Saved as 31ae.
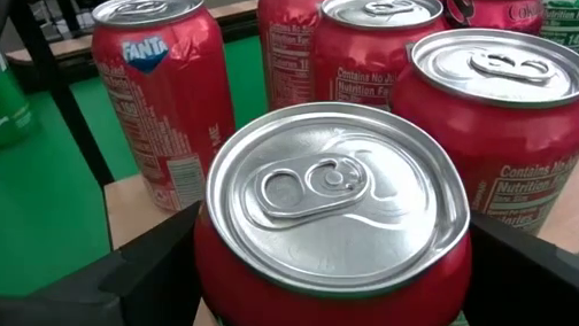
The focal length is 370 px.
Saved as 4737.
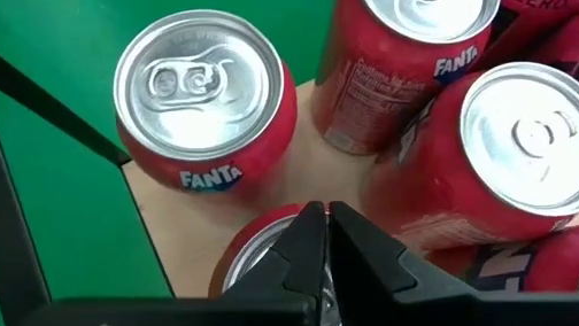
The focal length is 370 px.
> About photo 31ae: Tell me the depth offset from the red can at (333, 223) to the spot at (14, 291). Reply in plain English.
180 mm behind.
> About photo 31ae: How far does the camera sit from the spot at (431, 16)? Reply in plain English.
It's 152 mm away.
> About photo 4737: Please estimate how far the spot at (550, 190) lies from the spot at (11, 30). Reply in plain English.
Roughly 381 mm.
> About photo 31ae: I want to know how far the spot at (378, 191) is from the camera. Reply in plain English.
I'd say 77 mm.
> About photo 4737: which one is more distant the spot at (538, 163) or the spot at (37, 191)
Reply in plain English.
The spot at (37, 191) is deeper.
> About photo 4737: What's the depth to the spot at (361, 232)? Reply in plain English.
Roughly 84 mm from the viewpoint.
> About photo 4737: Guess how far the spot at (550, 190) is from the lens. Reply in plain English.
Looks like 118 mm.
